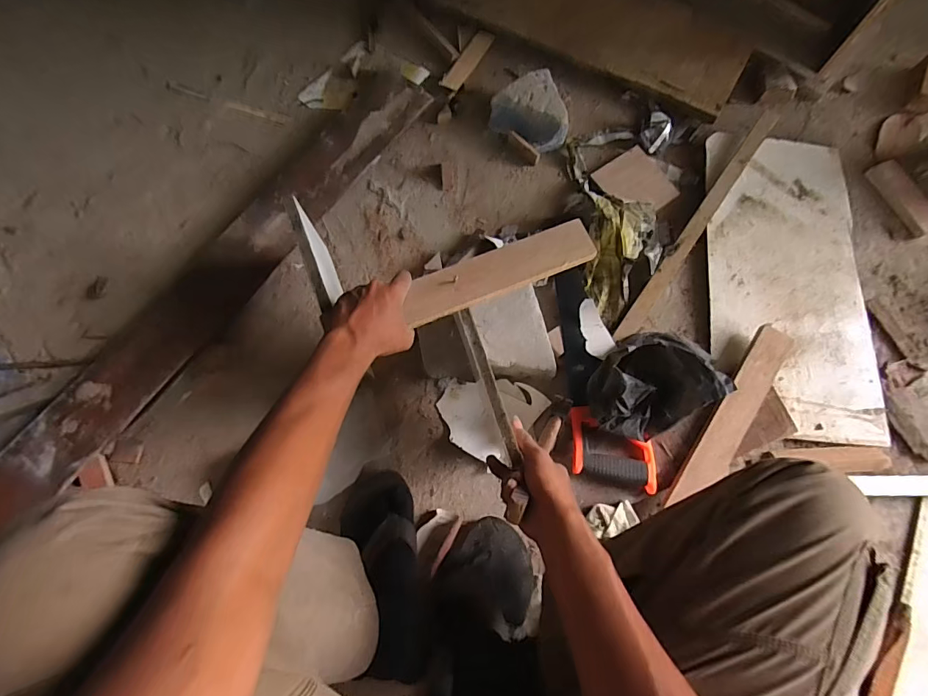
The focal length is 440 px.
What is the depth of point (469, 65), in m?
0.900
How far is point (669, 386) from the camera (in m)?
0.569
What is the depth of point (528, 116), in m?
0.803
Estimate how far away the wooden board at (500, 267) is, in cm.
54.3
